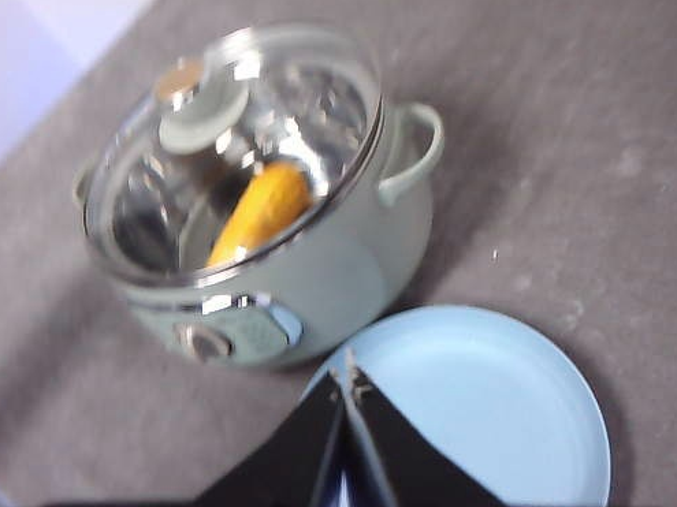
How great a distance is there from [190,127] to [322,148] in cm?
14.4

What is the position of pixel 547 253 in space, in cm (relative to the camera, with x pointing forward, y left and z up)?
(44.9, -15.3, 0.0)

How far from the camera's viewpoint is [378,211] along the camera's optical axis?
395mm

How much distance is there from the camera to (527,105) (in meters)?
0.543

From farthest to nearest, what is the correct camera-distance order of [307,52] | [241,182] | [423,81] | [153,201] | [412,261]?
[423,81] → [241,182] → [153,201] → [307,52] → [412,261]

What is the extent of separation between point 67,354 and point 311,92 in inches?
12.99

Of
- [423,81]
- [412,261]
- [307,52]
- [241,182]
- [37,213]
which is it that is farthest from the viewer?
[37,213]

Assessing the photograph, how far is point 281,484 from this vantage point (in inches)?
3.25

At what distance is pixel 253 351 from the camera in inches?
16.33

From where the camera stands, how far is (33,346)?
0.599 m

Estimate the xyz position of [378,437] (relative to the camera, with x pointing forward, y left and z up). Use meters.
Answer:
(0.097, -0.006, -0.029)

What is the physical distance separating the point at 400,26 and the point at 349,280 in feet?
1.287

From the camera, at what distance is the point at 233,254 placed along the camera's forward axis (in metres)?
0.452

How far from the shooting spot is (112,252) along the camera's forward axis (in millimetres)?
442

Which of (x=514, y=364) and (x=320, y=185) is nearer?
(x=514, y=364)

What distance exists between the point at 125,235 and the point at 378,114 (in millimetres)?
214

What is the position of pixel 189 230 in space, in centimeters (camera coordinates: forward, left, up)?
(52.6, 12.7, 2.0)

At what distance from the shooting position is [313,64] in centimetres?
47.3

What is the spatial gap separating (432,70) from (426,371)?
0.330 m

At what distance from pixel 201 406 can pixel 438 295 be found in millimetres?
204

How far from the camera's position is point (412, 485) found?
83 mm

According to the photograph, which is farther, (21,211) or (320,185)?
(21,211)

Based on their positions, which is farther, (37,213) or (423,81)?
(37,213)
